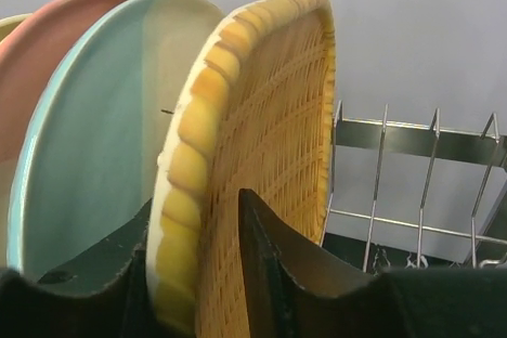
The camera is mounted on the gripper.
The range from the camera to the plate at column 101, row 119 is 15.3cm.
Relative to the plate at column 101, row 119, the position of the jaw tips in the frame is lower.
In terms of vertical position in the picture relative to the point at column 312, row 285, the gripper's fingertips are further up.
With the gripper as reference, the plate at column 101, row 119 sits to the left.
